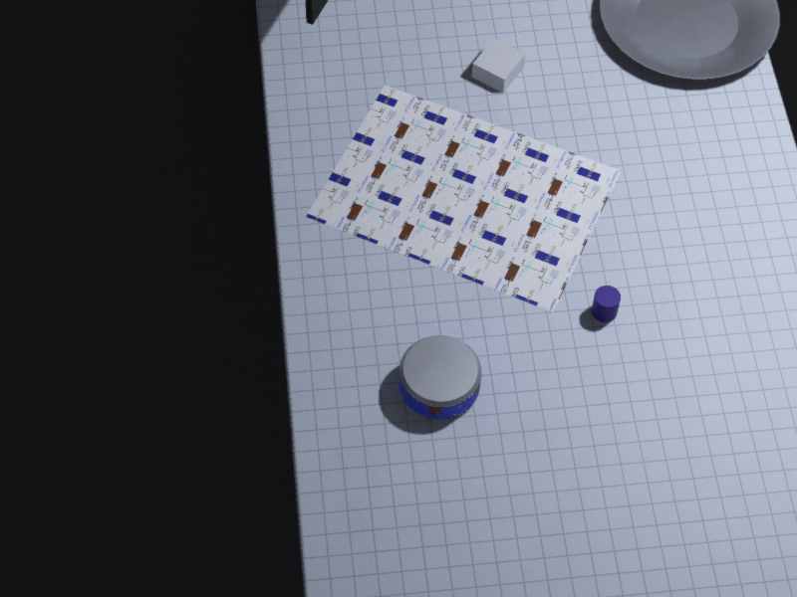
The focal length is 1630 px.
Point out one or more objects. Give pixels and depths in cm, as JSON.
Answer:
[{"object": "can", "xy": [439, 377], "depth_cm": 167.4}]

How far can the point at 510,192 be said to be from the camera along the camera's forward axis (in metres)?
1.844

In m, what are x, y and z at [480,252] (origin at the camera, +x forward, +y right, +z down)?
(1.800, 0.091, -0.051)

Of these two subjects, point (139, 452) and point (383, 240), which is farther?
point (139, 452)

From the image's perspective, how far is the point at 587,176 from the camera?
1.857m

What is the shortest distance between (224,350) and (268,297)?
12.6 cm

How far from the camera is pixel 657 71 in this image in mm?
1914

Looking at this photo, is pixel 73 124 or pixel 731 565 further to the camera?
pixel 73 124

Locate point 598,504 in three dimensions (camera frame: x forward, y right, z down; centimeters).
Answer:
(163.8, 20.0, 20.7)

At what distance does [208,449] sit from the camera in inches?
102.48

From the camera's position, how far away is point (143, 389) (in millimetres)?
2660

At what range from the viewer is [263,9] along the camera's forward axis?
198.7 cm

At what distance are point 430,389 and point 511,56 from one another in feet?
1.528

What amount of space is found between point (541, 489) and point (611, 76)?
0.552m

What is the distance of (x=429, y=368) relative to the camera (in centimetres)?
168.0

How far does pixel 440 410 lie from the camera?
5.469ft

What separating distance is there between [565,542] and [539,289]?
0.979 ft

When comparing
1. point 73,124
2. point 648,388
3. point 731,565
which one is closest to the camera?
point 731,565
